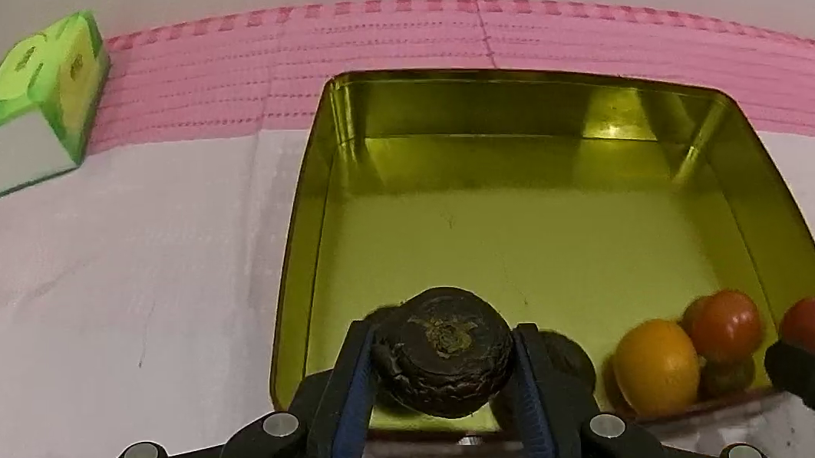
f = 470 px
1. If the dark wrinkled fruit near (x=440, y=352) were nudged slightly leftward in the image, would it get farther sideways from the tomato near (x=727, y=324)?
yes
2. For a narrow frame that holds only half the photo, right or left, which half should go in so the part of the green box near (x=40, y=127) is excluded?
right
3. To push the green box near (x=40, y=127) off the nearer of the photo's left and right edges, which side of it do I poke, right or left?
right
